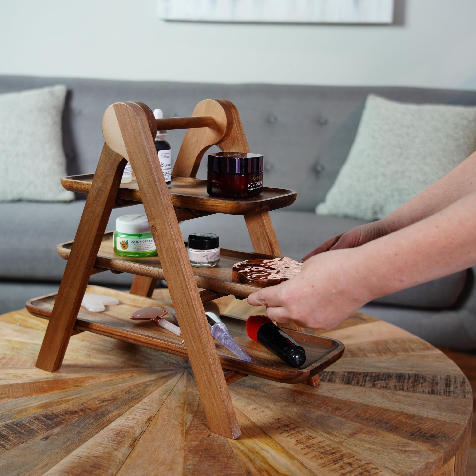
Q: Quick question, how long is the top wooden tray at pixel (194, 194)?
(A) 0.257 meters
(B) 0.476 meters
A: (A) 0.257 meters
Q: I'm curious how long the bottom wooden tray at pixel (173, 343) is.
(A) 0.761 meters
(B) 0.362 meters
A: (B) 0.362 meters
